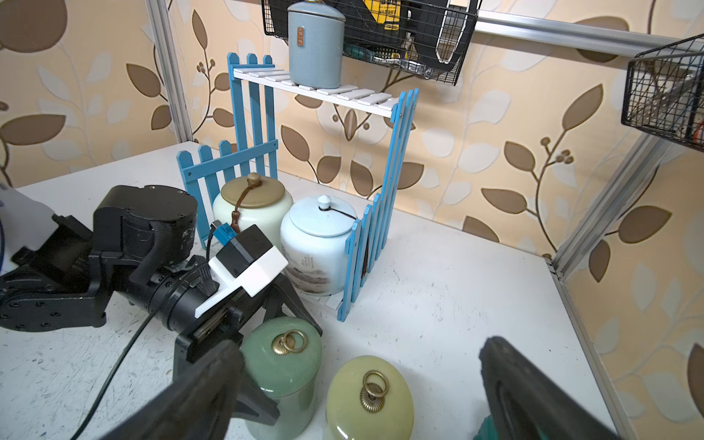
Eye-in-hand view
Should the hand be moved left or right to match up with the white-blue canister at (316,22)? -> Left
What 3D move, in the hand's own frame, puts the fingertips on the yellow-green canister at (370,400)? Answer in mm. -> Right by 9 mm, down by 142 mm, forward by 62 mm
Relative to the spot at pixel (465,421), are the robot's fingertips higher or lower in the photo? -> Higher
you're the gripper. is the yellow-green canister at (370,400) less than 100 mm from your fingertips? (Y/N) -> N
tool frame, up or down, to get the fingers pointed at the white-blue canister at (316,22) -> Up
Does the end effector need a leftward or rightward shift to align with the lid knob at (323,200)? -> Left
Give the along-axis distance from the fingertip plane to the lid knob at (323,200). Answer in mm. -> About 258 mm
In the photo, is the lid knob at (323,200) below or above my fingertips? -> Above
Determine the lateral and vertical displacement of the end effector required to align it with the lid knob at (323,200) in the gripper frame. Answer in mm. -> Left by 50 mm, down by 51 mm
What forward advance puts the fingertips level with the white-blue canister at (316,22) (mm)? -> About 328 mm
